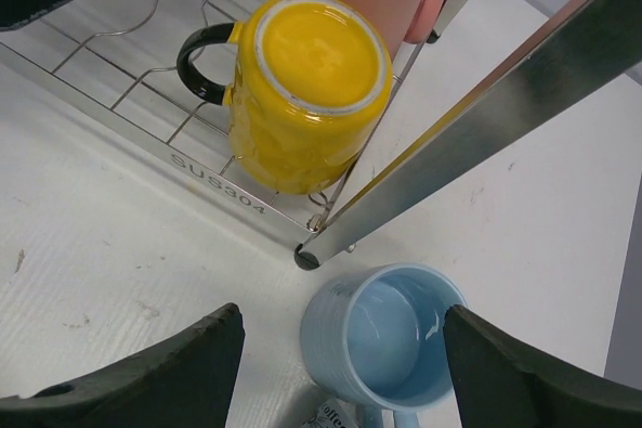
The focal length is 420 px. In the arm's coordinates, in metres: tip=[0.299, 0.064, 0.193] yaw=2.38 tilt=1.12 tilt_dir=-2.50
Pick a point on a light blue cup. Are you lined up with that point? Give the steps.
Light blue cup: pixel (371, 325)
Where the gripper would land if it went straight down: (270, 333)
Error right in the image ~ 0.077 m
Error up in the image ~ 0.007 m
Image right, in the arm's axes = (cos(yaw), sin(yaw)) = (cos(2.38), sin(2.38)) = (-0.724, 0.690)
Image up, in the arm's axes = (-sin(yaw), cos(yaw)) = (-0.690, -0.724)
Move = error right * image right + error up * image up = 0.077 * (-0.724, 0.690) + 0.007 * (-0.690, -0.724) = (-0.061, 0.048) m
Goal = tip + move = (0.299, 0.064) + (-0.061, 0.048) = (0.238, 0.112) m
Length of the move = sqrt((-0.061)**2 + 0.048**2) = 0.078 m
Lined up (within 0.02 m)? 0.078 >= 0.02, so no
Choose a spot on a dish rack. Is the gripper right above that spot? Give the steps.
Dish rack: pixel (102, 54)
Where the gripper would land if it went straight down: (270, 333)
Error right in the image ~ -0.134 m
Error up in the image ~ 0.201 m
Image right, in the arm's axes = (cos(yaw), sin(yaw)) = (cos(2.38), sin(2.38)) = (-0.724, 0.690)
Image up, in the arm's axes = (-sin(yaw), cos(yaw)) = (-0.690, -0.724)
Move = error right * image right + error up * image up = -0.134 * (-0.724, 0.690) + 0.201 * (-0.690, -0.724) = (-0.042, -0.238) m
Goal = tip + move = (0.299, 0.064) + (-0.042, -0.238) = (0.257, -0.174) m
Length of the move = sqrt((-0.042)**2 + (-0.238)**2) = 0.242 m
Lined up (within 0.02 m)? 0.242 >= 0.02, so no
